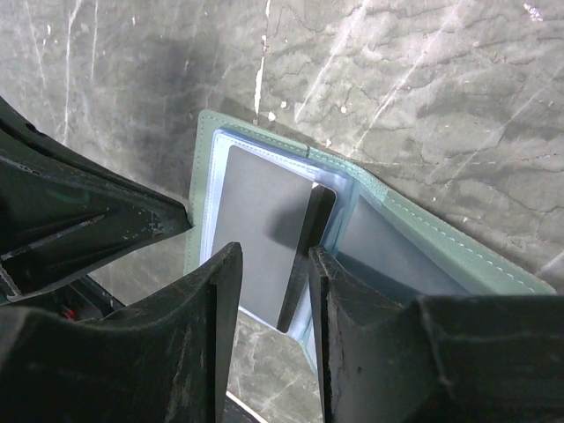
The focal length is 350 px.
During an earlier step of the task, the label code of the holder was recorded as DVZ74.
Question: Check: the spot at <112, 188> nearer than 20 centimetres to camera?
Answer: yes

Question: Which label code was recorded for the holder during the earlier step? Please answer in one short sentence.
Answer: The recorded label code was DVZ74.

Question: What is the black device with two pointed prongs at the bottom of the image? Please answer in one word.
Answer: Gripper

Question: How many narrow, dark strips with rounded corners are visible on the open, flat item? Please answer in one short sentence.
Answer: There is one narrow, dark strip visible.

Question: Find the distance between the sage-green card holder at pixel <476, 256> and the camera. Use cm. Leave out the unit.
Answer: 12.1

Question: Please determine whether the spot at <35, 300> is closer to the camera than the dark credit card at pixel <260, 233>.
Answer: no

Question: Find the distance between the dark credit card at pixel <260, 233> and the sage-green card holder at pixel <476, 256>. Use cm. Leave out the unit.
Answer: 9.0

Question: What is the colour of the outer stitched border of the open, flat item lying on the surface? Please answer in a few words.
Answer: Pale sage green

